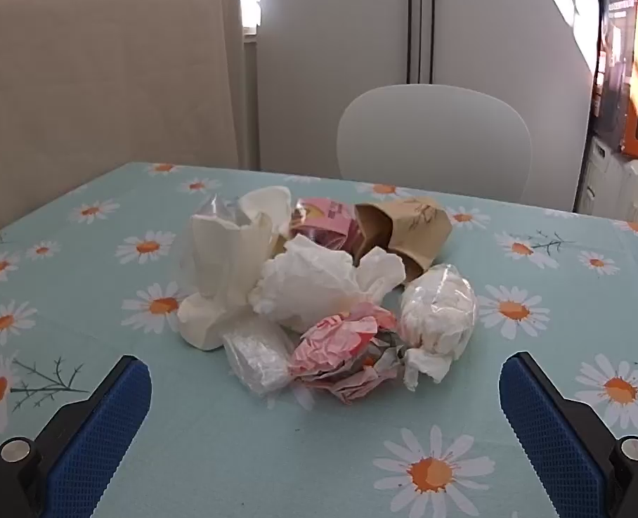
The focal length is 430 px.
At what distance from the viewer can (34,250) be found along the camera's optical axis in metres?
0.361

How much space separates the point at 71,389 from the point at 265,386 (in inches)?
4.64

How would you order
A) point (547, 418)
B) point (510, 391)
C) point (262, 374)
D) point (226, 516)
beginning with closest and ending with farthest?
1. point (547, 418)
2. point (510, 391)
3. point (226, 516)
4. point (262, 374)

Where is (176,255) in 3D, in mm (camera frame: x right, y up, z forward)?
(-121, 2, 354)

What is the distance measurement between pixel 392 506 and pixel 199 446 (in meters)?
0.094

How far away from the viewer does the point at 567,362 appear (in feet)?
0.761

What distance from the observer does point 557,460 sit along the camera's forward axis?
2.95 inches

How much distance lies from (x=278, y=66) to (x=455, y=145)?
0.665 m

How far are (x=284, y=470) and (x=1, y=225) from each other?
44.8 centimetres

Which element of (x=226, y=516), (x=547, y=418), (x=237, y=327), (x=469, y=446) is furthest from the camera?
(x=237, y=327)

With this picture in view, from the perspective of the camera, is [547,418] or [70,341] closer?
[547,418]

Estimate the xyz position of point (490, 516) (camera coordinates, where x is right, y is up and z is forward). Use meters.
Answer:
(0.074, -0.112, 0.152)

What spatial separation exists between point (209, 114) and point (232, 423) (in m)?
0.709

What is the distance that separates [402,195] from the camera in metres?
0.472

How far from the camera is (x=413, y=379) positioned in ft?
0.691

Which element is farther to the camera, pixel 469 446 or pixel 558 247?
pixel 558 247

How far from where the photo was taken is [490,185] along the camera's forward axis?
797mm

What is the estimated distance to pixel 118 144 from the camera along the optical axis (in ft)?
1.903

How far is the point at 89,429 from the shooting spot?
0.253ft

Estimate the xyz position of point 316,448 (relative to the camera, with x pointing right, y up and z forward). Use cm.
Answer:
(-0.1, -9.0, 19.2)

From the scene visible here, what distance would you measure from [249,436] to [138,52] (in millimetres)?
600

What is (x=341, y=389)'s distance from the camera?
0.204 meters

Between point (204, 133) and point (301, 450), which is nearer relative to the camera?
point (301, 450)
